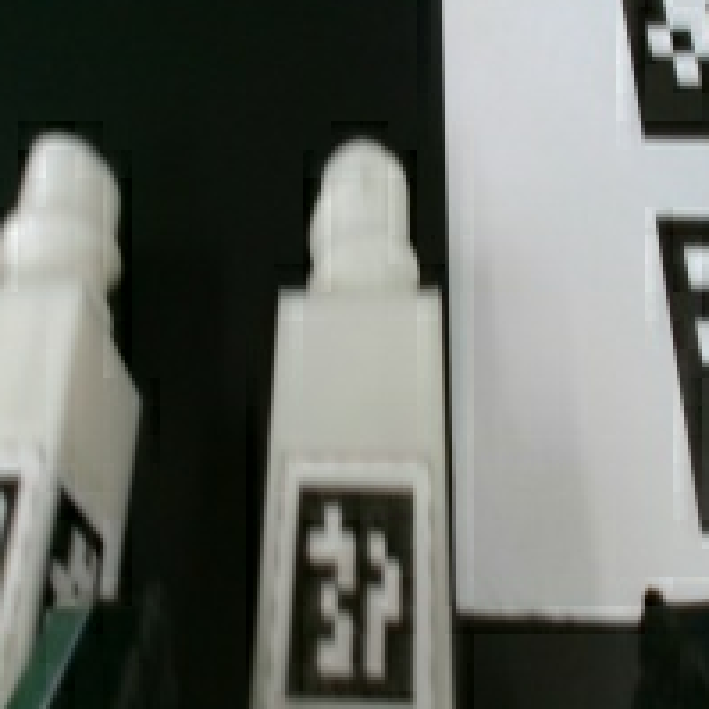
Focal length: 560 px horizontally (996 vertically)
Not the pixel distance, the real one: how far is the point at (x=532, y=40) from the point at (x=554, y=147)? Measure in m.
0.023 m

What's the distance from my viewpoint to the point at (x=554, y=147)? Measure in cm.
15.2 cm

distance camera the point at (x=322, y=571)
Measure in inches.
3.6 in

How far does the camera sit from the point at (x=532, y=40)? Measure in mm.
164 mm

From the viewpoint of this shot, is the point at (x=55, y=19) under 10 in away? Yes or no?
yes

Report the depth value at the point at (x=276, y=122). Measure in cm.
16.1 cm

